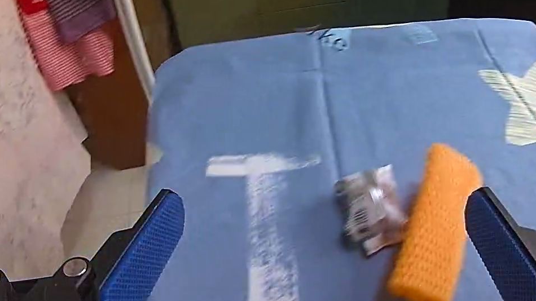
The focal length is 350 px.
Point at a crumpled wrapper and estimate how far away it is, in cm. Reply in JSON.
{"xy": [370, 211], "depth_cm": 26.4}
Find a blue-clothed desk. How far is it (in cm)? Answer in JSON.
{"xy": [380, 111], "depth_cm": 40.9}
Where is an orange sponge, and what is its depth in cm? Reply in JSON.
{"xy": [434, 229], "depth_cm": 23.5}
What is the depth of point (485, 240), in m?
0.092
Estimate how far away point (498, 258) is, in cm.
8.3
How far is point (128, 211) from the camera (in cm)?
109.7
